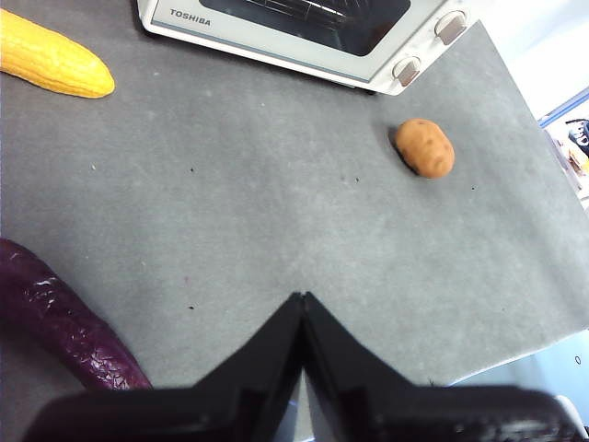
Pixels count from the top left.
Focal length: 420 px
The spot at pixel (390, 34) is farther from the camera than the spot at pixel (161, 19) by 9.2 cm.
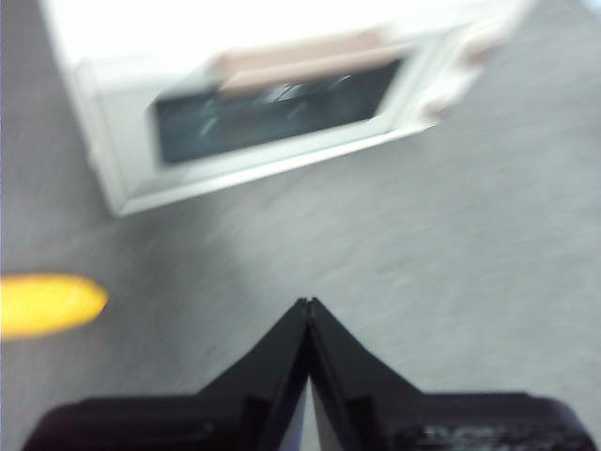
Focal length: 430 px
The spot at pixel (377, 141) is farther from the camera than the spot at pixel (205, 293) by 8.9 cm.
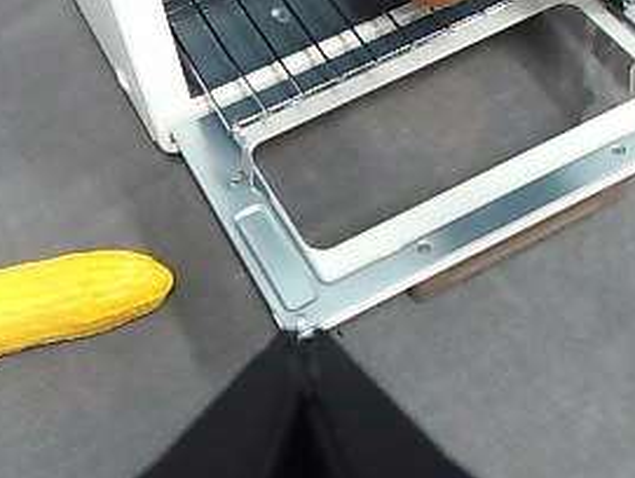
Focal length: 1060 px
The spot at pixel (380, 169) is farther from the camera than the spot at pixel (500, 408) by 8.7 cm.
